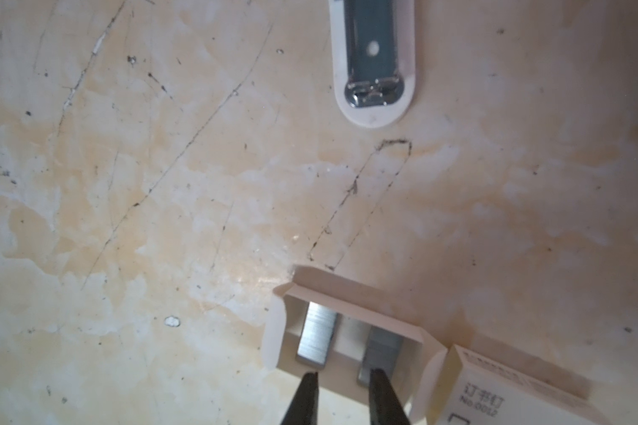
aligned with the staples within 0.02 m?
Yep

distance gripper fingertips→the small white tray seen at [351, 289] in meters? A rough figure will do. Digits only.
0.04

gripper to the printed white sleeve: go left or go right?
right

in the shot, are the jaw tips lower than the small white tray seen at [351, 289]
Yep

